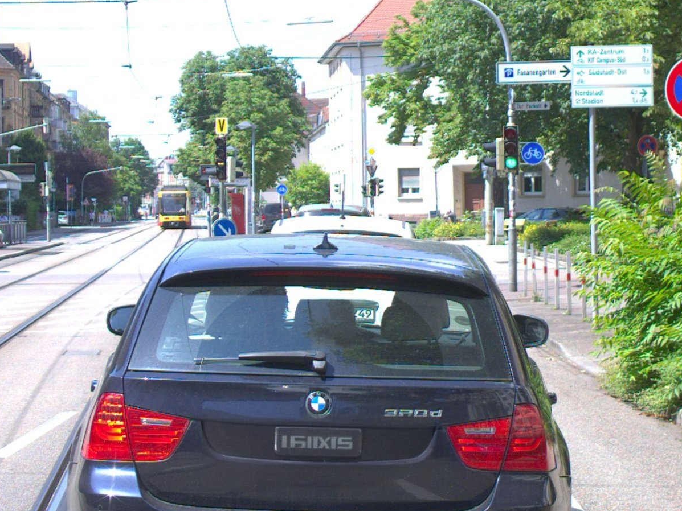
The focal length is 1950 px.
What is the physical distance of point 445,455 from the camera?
6.10 metres

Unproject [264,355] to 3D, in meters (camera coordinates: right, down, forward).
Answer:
(-0.30, 0.38, 7.47)

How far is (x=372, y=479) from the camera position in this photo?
615cm

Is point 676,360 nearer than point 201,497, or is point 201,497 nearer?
point 201,497

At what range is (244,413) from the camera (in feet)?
20.1

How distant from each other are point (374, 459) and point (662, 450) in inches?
291

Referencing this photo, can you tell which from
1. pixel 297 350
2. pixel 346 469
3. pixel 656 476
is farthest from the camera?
pixel 656 476

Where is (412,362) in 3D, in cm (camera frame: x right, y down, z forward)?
(29, 42, 779)

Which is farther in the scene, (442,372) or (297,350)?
(297,350)

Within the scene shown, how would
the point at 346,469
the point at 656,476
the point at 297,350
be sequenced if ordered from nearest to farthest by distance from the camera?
the point at 346,469 < the point at 297,350 < the point at 656,476

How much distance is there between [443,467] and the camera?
238 inches

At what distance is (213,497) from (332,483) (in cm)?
38

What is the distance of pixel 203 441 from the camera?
20.3 feet

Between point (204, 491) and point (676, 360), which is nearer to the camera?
point (204, 491)

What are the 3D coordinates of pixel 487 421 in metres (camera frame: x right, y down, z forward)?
(0.46, 0.52, 6.14)

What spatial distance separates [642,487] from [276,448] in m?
5.67

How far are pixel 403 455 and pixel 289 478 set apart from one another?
38 centimetres

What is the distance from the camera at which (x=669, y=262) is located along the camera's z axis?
15.6m

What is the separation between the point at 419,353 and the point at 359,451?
833mm

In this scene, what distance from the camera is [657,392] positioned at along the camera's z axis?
635 inches

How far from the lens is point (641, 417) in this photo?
15255 mm

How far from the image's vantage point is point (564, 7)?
53565 mm

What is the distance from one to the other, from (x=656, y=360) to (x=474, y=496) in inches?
394
